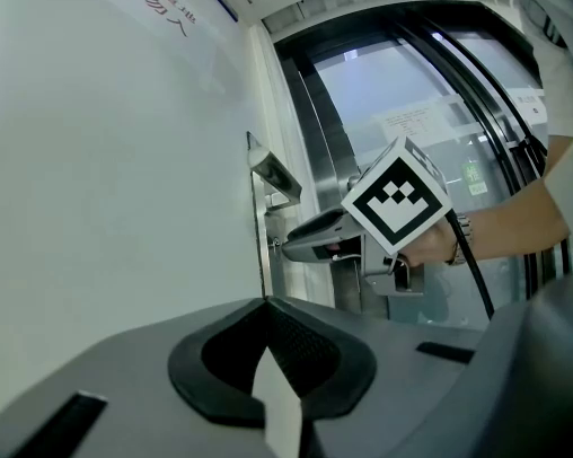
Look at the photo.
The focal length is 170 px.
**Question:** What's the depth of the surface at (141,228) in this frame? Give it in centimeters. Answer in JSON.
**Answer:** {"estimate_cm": 9.2}

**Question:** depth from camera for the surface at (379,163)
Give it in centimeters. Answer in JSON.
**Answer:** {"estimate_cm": 11.6}

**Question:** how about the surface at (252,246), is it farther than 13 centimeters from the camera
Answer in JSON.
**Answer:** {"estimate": true}

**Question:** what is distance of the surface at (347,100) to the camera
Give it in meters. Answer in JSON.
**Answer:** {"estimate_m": 0.732}

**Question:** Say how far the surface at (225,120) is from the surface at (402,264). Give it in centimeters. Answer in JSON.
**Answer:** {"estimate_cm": 29.8}

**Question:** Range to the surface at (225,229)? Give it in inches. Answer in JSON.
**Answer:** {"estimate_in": 7.0}

